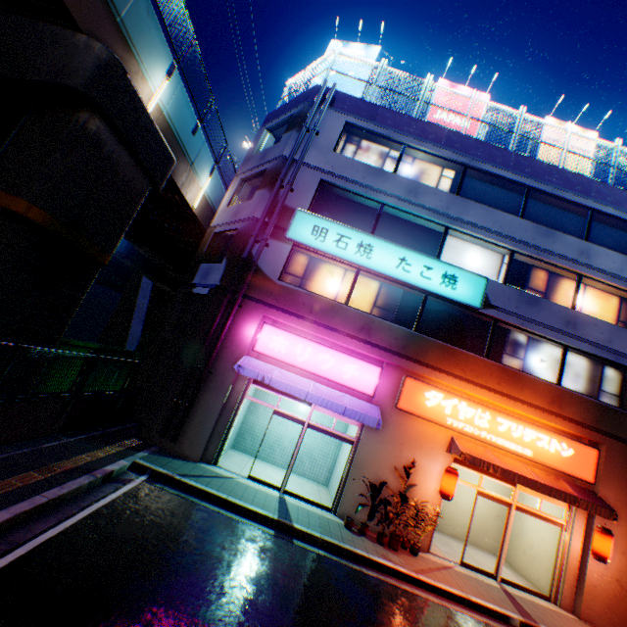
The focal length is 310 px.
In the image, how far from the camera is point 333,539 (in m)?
8.55

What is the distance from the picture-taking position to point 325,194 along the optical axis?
13297 millimetres

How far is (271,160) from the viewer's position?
13.4m

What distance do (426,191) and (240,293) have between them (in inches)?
335

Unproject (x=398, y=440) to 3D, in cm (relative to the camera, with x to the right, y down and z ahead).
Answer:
(294, 440, 1088)

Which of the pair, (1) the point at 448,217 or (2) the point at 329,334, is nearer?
(2) the point at 329,334

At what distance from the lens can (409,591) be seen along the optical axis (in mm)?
7848

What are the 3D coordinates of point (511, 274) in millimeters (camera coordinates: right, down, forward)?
(8113, -1583, 12820)

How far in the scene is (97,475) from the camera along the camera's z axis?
7.12 metres

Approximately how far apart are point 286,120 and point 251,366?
11.4 m

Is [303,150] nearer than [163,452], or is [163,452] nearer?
[163,452]

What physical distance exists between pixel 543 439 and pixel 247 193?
15756 mm

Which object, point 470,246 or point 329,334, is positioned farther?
point 470,246

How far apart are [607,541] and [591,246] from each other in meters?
10.3

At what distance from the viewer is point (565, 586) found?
1011 centimetres

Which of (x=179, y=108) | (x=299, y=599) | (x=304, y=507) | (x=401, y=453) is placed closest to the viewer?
(x=299, y=599)

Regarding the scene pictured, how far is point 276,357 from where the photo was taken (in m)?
11.1

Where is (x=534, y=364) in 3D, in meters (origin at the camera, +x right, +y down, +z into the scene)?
(8.46, 1.97, 12.01)

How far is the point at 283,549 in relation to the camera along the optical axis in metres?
7.52

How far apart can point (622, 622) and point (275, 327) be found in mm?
14293

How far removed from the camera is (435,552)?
1055cm

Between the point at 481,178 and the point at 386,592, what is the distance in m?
14.9

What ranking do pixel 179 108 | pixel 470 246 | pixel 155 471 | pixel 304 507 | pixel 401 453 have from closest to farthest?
pixel 155 471
pixel 304 507
pixel 401 453
pixel 179 108
pixel 470 246
